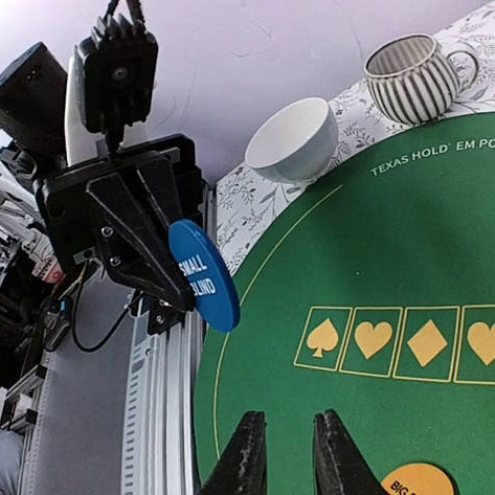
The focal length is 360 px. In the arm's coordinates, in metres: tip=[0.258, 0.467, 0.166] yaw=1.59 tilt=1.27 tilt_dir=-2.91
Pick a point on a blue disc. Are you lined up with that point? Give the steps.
Blue disc: at (197, 256)
Going straight down, the gripper lands at: (426, 460)
Offset right in the image ~ -0.025 m
Offset up in the image ~ 0.060 m
Image right, in the arm's axes = (cos(yaw), sin(yaw)) = (cos(1.59), sin(1.59)) = (-0.019, 1.000)
Image up, in the arm's axes = (-sin(yaw), cos(yaw)) = (-1.000, -0.019)
Move = offset right * image right + offset up * image up = -0.025 * (-0.019, 1.000) + 0.060 * (-1.000, -0.019) = (-0.060, -0.026) m
Goal = tip + move = (0.258, 0.467) + (-0.060, -0.026) = (0.198, 0.441) m
Length of the move = sqrt((-0.060)**2 + (-0.026)**2) = 0.065 m
Lined up (within 0.02 m)? 0.065 >= 0.02, so no
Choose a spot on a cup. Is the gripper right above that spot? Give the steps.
Cup: at (413, 81)
Going straight down, the gripper lands at: (426, 460)
Offset right in the image ~ 0.099 m, ignoring height (the point only appears left of the landing spot because of the viewpoint)
Offset up in the image ~ 0.300 m
Image right, in the arm's axes = (cos(yaw), sin(yaw)) = (cos(1.59), sin(1.59)) = (-0.019, 1.000)
Image up, in the arm's axes = (-sin(yaw), cos(yaw)) = (-1.000, -0.019)
Move = offset right * image right + offset up * image up = 0.099 * (-0.019, 1.000) + 0.300 * (-1.000, -0.019) = (-0.302, 0.093) m
Goal = tip + move = (0.258, 0.467) + (-0.302, 0.093) = (-0.044, 0.560) m
Length of the move = sqrt((-0.302)**2 + 0.093**2) = 0.316 m
Lined up (within 0.02 m)? 0.316 >= 0.02, so no
